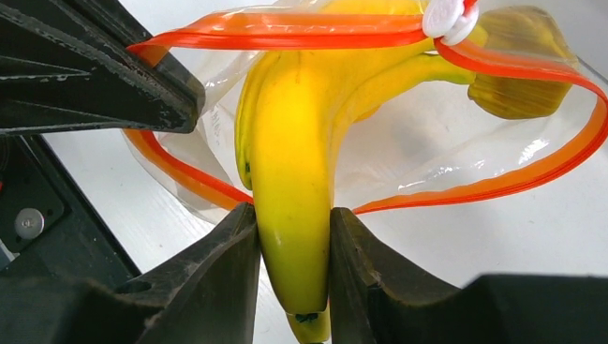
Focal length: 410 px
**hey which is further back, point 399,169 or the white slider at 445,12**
point 399,169

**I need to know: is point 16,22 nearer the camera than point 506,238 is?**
yes

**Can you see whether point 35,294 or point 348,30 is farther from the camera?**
point 348,30

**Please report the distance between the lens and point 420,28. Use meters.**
about 0.131 metres

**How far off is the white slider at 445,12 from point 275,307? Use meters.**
about 0.307 metres

